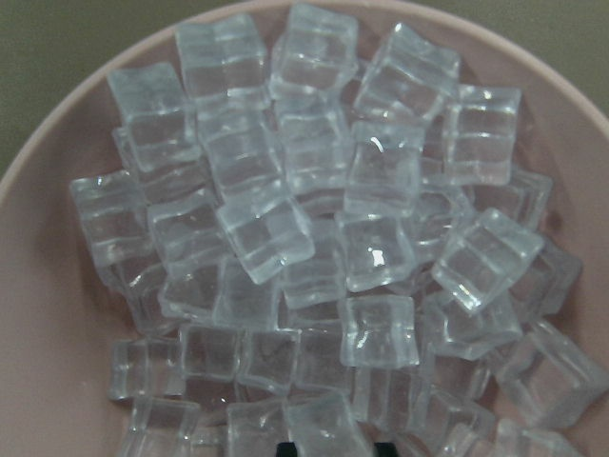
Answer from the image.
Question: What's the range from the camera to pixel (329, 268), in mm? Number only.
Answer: 150

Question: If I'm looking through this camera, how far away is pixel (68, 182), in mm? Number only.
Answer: 151

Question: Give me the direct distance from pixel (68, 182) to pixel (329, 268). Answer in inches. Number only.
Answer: 3.7

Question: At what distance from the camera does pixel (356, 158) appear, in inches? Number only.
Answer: 5.5

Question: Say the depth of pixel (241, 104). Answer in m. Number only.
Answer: 0.137

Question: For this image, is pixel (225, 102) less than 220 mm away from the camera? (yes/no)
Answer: Yes

